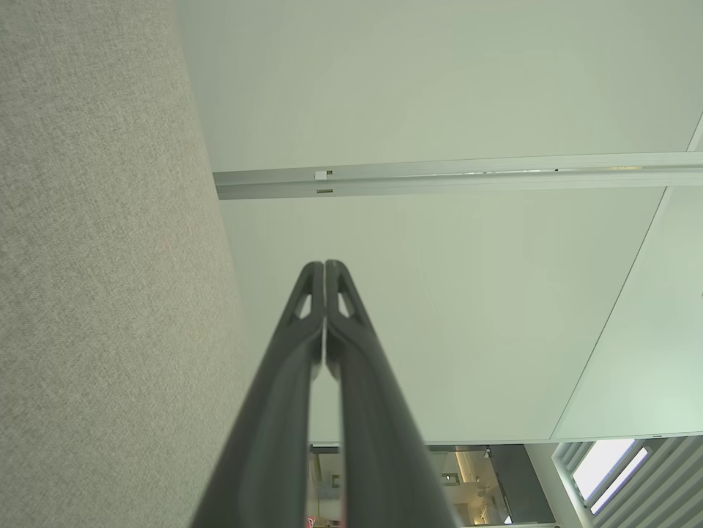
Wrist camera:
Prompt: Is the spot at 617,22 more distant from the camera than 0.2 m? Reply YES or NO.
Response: YES

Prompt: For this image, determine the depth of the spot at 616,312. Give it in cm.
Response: Somewhere near 90.1 cm.

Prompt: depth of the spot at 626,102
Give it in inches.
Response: 25.5 in, roughly.

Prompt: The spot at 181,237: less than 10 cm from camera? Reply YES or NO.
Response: NO

